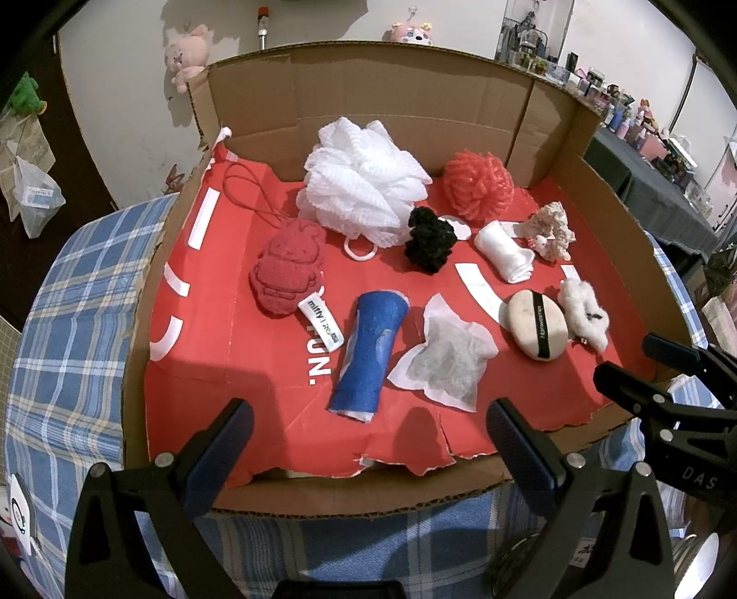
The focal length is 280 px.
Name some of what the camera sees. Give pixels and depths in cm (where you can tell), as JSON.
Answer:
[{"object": "white mesh pouf", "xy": [364, 189]}, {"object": "coral pouf", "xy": [479, 187], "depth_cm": 19.1}, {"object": "red sponge", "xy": [286, 272], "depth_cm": 15.9}, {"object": "white sachet", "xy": [447, 364], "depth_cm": 14.8}, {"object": "blue roll", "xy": [371, 355], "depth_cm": 14.9}, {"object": "black scrunchie", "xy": [429, 244], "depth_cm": 17.2}]

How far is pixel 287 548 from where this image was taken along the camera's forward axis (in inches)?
4.28

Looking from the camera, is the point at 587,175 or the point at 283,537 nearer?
the point at 283,537

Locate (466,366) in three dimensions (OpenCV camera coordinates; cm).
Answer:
(5.4, 2.5, 14.9)

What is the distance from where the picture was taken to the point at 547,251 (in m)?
0.210

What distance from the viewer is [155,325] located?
0.366ft

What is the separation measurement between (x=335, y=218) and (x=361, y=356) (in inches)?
3.83

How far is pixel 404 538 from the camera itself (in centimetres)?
11.6

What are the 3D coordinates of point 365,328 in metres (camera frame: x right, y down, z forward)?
(-0.002, 0.005, 0.156)

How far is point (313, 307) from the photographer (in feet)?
0.542

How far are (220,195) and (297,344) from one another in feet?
0.439

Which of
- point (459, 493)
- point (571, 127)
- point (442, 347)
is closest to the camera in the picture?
point (459, 493)

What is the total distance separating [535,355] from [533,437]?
107 mm

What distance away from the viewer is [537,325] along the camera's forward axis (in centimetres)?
16.9

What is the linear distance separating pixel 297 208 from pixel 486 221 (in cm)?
16.9

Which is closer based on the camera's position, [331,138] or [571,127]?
[331,138]

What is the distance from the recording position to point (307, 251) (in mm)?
168

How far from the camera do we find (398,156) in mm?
177
